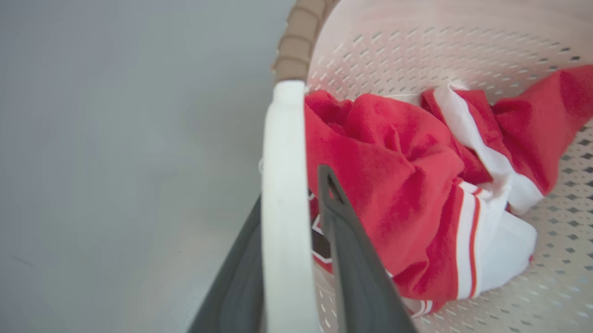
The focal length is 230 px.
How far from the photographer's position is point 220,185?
0.745 feet

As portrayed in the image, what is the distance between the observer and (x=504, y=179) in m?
0.164

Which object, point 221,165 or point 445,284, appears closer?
point 445,284

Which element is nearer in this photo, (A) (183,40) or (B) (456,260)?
(B) (456,260)

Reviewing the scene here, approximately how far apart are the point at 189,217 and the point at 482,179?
0.261 meters

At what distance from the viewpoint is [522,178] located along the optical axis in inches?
6.30

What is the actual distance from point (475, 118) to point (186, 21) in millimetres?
296

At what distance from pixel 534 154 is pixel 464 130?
0.172 feet

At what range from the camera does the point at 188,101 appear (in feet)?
0.769

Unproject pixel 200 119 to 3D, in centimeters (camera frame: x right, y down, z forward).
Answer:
(-9.9, -4.2, 23.4)

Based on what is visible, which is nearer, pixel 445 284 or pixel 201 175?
pixel 445 284

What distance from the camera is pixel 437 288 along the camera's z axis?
0.484 ft

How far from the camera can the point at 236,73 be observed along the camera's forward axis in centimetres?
24.1

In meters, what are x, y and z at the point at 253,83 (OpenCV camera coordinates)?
(-0.046, -0.080, 0.240)

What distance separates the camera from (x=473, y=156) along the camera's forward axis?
0.175 m

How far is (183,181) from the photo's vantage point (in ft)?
0.737

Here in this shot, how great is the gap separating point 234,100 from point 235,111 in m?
0.012

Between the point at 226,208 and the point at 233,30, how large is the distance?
0.191m

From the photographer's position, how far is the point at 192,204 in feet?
0.730

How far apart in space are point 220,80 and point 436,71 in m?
0.204

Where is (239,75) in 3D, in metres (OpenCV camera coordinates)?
(-0.060, -0.090, 0.241)
